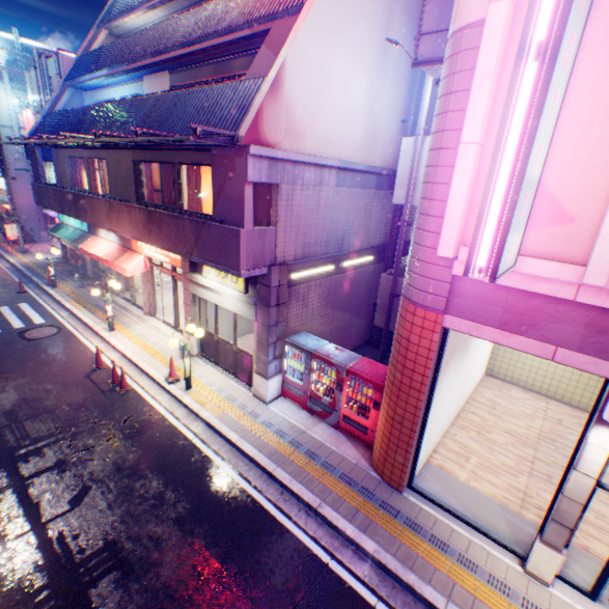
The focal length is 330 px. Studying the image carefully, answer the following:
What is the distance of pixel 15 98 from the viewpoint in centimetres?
2498

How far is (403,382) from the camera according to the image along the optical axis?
7.06 metres

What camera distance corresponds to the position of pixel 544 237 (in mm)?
4924

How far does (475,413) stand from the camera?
35.2 feet

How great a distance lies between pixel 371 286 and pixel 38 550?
12.3 meters

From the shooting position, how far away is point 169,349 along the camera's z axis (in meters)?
13.2

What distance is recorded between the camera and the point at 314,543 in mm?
6742

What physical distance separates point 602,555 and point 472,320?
572 centimetres

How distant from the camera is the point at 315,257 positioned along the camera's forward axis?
1048 centimetres

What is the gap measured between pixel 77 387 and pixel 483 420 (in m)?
13.1

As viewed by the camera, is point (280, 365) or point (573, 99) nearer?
point (573, 99)

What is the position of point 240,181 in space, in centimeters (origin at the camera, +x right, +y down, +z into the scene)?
(-152, -292, 783)

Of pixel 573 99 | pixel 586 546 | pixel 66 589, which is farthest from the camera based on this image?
pixel 586 546

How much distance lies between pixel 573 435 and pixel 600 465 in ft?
20.5

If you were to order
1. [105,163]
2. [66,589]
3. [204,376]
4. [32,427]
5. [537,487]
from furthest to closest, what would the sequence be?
1. [105,163]
2. [204,376]
3. [32,427]
4. [537,487]
5. [66,589]

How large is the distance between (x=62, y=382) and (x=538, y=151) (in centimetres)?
1367

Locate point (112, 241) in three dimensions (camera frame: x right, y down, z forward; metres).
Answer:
(-9.10, -3.01, 15.82)

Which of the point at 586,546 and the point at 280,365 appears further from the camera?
the point at 280,365

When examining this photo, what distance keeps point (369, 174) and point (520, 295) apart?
768 cm

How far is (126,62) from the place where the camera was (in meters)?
13.7

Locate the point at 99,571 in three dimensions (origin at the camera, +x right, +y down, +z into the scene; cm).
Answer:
(-368, 478, 604)

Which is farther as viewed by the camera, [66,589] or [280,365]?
[280,365]

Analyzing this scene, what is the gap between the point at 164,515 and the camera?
23.2 ft
